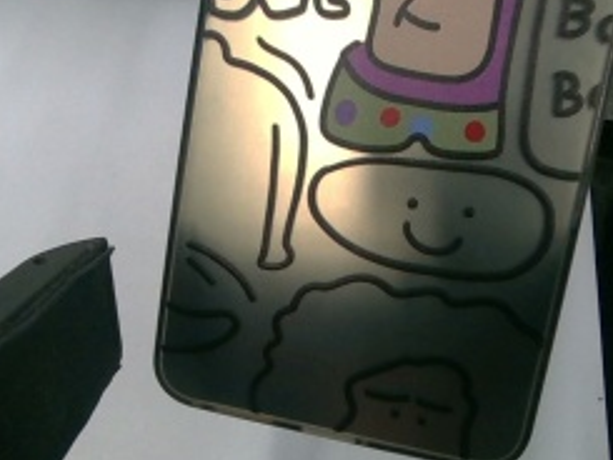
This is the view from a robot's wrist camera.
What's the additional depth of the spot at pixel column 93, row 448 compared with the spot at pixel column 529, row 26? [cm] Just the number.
8.9
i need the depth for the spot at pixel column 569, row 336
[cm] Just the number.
19.2
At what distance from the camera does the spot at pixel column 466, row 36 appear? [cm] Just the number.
9.8
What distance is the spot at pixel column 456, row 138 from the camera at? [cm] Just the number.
10.0
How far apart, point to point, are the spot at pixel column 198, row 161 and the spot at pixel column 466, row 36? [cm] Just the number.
5.6
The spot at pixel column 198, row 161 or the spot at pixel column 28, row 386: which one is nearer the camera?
spot at pixel column 28, row 386
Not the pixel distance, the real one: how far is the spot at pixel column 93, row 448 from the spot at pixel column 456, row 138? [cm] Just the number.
15.9
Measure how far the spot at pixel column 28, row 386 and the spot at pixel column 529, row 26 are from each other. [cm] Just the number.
9.7
